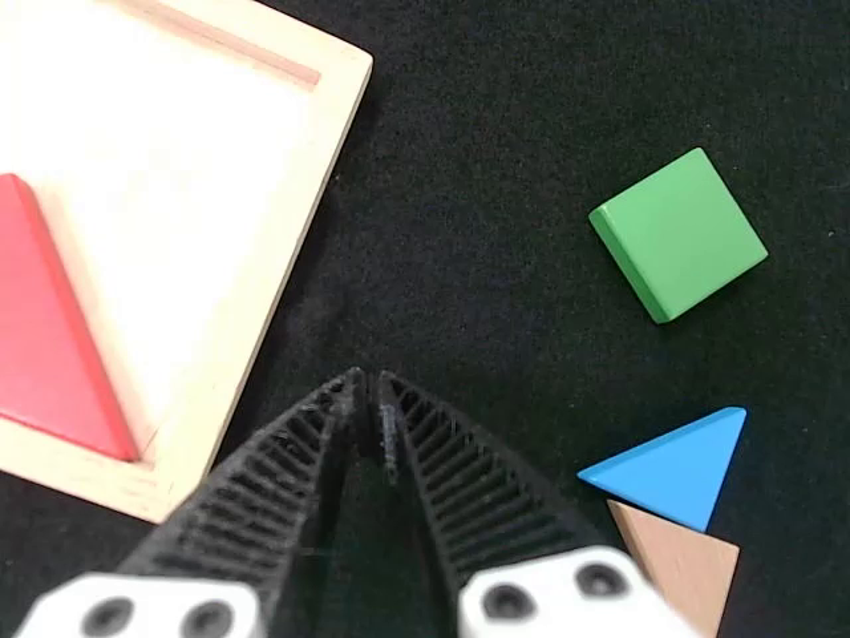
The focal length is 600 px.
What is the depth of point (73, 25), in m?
0.15
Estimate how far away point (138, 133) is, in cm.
15.0
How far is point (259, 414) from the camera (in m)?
0.15
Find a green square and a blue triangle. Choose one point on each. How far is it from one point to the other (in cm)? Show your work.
Green square: pixel (678, 233), depth ≈ 16.2 cm
Blue triangle: pixel (671, 475), depth ≈ 15.4 cm
Gap in the image plane ≈ 6.3 cm
Depth gap = 16.2 - 15.4 = 0.8 cm
Straight-line distance = √(gap in the image plane² + depth gap²) = √(6.3² + 0.8²) = 6.4 cm
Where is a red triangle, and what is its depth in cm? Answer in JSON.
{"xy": [57, 392], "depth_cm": 13.4}
